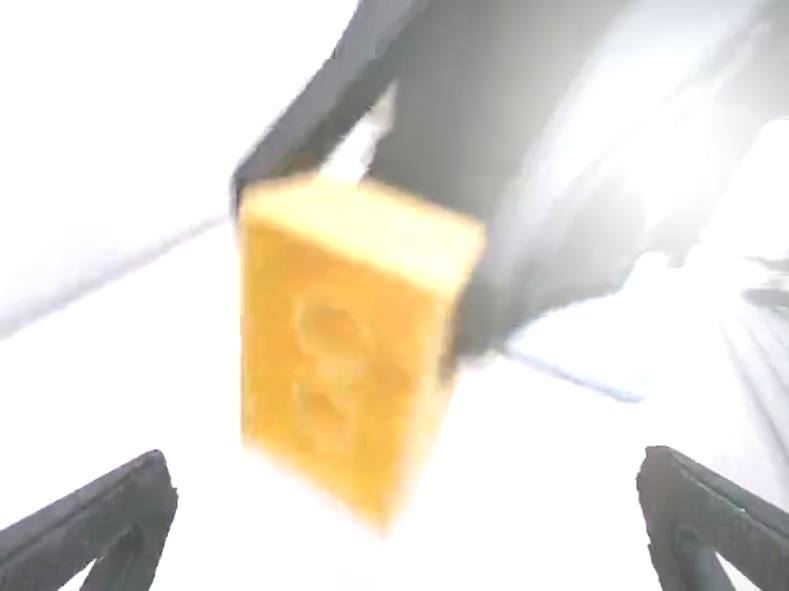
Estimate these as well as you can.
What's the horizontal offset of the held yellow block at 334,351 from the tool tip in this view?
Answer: Left: 10 millimetres.
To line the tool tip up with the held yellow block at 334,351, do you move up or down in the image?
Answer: Up.
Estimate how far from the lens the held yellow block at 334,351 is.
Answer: Approx. 62 millimetres.
